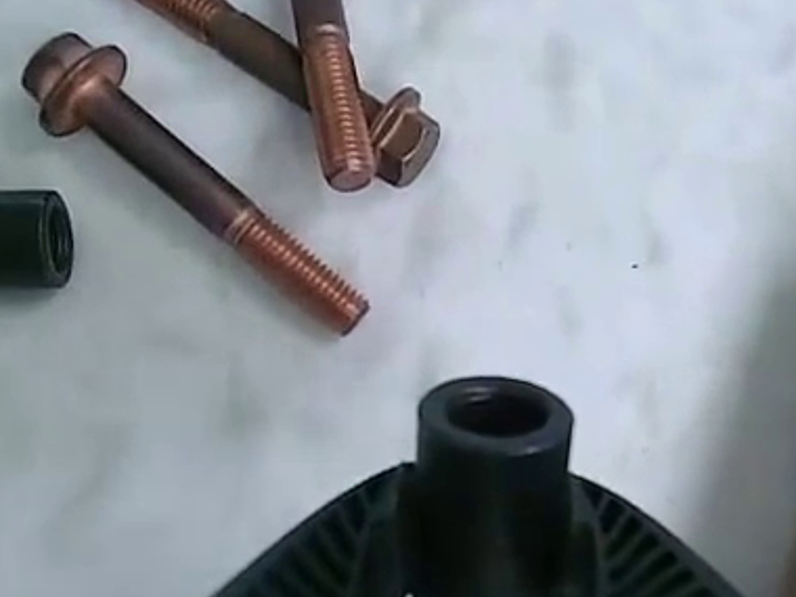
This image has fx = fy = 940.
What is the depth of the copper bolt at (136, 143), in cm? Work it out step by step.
Real size: about 6.3 cm
Opposite edges: (41, 48), (285, 293)
Size in the image = sqrt((285 - 41)^2 + (293 - 48)^2) = 346 px
Distance from the camera = focal length * real size / size in the image = 940 * 6.3 / 346 = 17.1 cm
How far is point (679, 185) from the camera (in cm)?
21.1
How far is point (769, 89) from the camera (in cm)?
21.9
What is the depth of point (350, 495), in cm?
12.2
